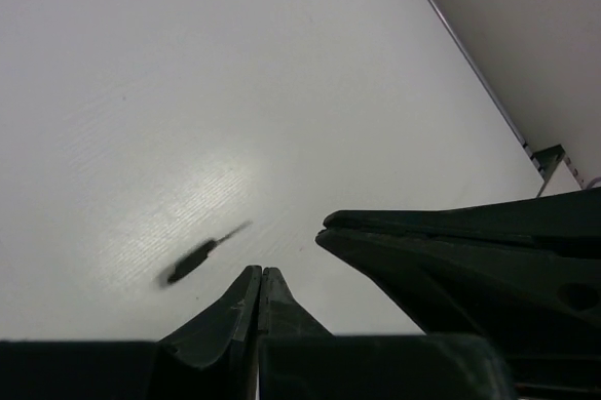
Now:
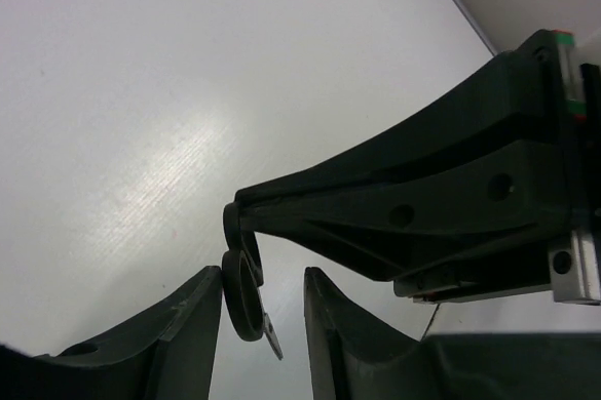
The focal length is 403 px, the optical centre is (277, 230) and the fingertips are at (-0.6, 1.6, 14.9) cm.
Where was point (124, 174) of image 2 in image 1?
[177, 193]
